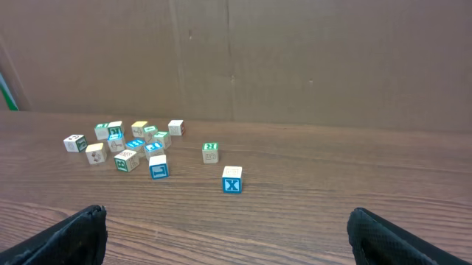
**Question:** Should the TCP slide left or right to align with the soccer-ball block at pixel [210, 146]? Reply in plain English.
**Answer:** With respect to the fingers, the soccer-ball block at pixel [210, 146] is located on the left.

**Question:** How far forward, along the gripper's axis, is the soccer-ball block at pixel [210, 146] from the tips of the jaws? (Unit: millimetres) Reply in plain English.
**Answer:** Projected onto the approach axis, the distance from the fingertips to the soccer-ball block at pixel [210, 146] comes to 340 millimetres.

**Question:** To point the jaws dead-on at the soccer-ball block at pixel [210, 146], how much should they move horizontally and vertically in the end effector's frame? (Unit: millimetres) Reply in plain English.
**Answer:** Aligning the claw with the soccer-ball block at pixel [210, 146] in the tool frame takes 47 millimetres to the left and 150 millimetres down.

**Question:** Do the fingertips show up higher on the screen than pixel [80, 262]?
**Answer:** Yes.

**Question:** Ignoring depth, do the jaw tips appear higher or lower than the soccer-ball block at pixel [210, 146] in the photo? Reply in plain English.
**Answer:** The jaw tips are lower in the photo.

